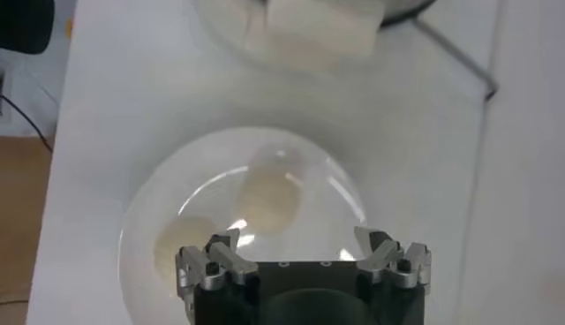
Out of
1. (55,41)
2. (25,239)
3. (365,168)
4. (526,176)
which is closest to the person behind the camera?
(365,168)

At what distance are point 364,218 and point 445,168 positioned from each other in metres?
0.16

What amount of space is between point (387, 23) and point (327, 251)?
0.32 m

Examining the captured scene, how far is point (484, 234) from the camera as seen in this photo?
1.488 ft

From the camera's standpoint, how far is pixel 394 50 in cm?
41.3

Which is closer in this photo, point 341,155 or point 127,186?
point 127,186

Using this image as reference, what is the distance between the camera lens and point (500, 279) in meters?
0.46

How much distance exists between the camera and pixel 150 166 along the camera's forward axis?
34.0cm

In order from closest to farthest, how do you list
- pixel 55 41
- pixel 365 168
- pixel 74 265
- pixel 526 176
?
pixel 74 265 < pixel 365 168 < pixel 526 176 < pixel 55 41

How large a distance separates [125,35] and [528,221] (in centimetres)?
64.5

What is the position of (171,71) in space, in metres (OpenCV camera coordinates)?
(-0.134, -0.114, 0.343)

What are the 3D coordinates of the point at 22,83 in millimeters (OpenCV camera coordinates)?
(-661, -213, 726)

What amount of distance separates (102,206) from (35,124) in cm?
64.9

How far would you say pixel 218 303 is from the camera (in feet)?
0.46

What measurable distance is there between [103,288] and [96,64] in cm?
25.4

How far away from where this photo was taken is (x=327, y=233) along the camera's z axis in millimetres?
390

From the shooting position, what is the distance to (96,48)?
32.5 cm

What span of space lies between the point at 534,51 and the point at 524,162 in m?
0.18

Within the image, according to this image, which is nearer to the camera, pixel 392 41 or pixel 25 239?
pixel 392 41

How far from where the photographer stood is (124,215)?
331 millimetres

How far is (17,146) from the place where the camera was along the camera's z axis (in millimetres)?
917

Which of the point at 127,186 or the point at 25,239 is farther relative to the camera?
the point at 25,239

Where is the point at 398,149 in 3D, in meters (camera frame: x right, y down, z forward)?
(0.164, -0.026, 0.418)
